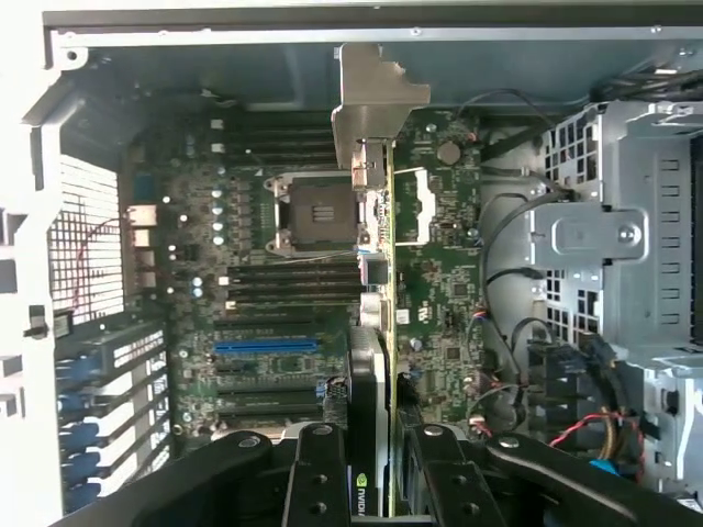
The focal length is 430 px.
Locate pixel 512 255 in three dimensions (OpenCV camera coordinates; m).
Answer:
(0.152, -0.012, 0.405)

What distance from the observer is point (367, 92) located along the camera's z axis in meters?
0.13

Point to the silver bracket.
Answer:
(368,104)

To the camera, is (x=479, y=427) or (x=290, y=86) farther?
(x=479, y=427)

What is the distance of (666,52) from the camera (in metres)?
0.28

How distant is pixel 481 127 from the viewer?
399 mm

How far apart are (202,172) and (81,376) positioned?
0.634 ft

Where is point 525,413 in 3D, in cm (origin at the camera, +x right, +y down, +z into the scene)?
(15.5, 12.9, 38.1)

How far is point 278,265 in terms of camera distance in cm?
38.5

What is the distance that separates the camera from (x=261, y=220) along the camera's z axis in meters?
0.39

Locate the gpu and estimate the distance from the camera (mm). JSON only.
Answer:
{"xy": [372, 374], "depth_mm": 135}

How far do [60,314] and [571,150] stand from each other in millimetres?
386

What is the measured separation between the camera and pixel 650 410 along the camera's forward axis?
1.039ft

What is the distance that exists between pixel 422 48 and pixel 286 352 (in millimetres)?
267

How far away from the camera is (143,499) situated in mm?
76

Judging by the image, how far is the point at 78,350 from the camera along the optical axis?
0.896 feet

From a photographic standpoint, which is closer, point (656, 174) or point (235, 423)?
point (656, 174)

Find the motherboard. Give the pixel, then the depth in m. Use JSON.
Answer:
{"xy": [439, 286], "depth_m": 0.394}

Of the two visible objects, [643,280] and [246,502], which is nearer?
[246,502]

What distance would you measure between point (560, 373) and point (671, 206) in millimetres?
148
